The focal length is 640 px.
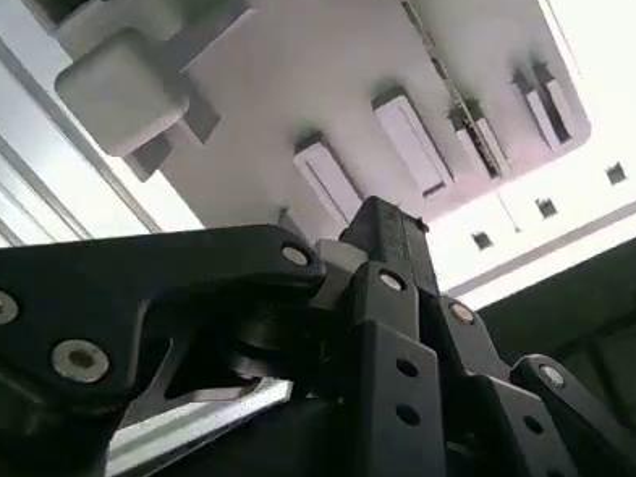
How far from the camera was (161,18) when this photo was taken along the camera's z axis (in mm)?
314

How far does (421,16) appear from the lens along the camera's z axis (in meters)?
0.303

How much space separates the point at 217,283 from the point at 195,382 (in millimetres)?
20

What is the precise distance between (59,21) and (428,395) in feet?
0.847

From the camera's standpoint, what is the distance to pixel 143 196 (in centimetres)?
36.7

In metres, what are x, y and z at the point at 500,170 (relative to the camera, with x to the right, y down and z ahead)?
(0.089, -0.033, 0.311)

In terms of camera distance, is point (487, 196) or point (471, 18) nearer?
point (471, 18)

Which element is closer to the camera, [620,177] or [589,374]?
[620,177]

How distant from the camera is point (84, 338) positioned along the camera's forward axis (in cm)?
7.7

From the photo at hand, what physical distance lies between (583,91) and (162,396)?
0.290 m

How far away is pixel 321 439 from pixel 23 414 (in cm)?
3.6

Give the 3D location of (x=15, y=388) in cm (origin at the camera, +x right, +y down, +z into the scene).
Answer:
(-3.2, 1.6, 6.8)

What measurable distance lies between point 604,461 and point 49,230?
352 mm

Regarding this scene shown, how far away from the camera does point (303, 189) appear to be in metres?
0.351

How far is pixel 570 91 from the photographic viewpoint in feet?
1.020

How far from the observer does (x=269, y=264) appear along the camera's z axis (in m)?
0.110

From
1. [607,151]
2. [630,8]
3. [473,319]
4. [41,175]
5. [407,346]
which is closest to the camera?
[407,346]

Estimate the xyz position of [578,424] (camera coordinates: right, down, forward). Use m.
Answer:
(0.045, 0.032, 0.108)

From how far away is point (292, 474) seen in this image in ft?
0.249

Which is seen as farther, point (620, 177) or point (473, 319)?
point (620, 177)

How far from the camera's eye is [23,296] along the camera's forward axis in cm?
7.9

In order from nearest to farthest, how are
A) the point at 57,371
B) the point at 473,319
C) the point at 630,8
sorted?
the point at 57,371
the point at 473,319
the point at 630,8

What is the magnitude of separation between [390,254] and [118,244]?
0.209ft
